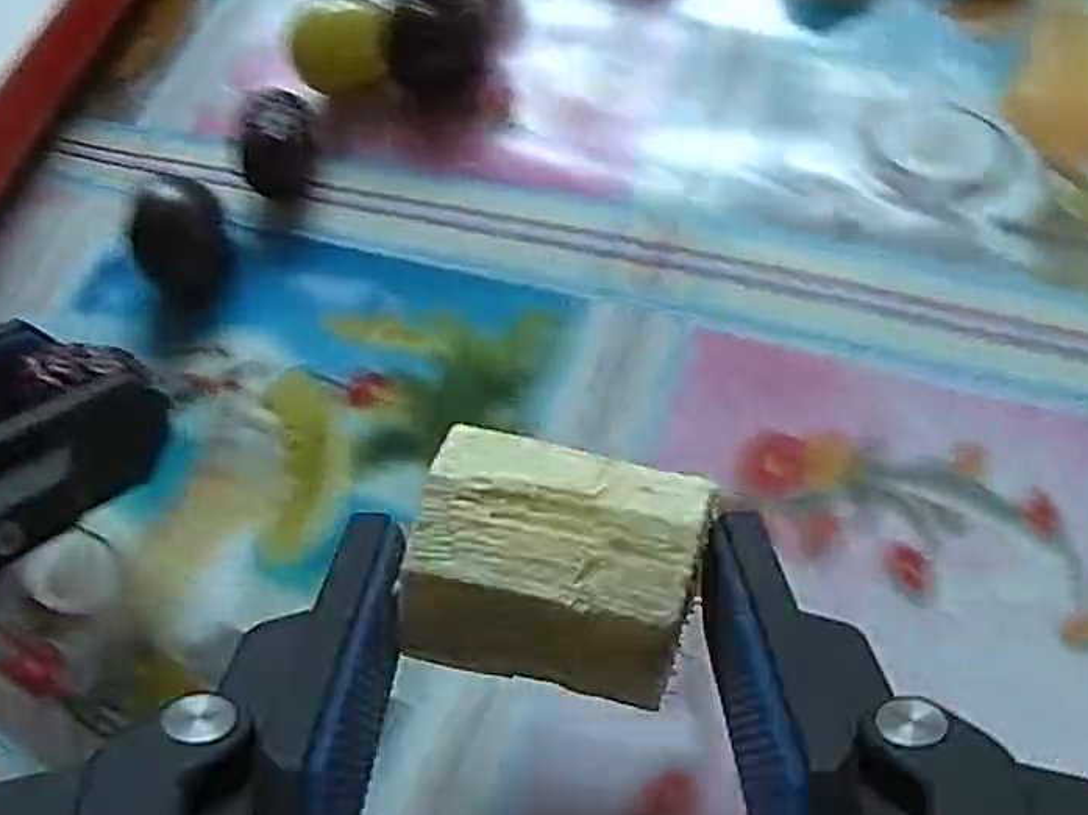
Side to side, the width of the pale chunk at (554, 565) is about 3.3 centimetres.
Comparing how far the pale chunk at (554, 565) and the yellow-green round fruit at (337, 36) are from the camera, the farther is the yellow-green round fruit.
